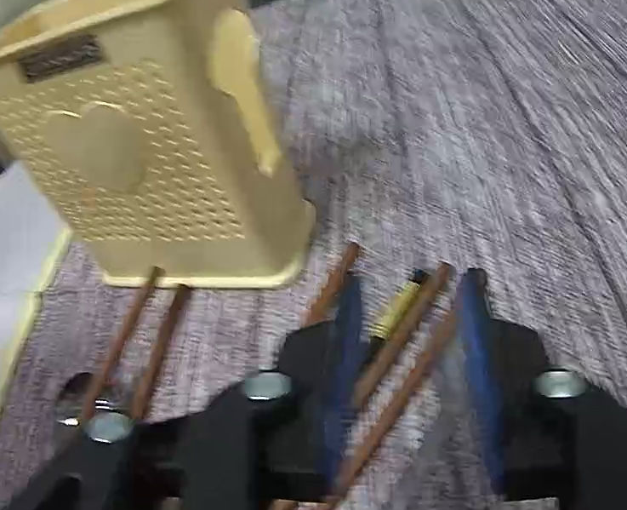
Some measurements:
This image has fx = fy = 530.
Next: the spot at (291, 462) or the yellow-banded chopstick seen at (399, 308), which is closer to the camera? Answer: spot at (291, 462)
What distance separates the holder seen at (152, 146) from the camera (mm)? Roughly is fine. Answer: 212
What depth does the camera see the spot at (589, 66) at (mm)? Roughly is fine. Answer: 320
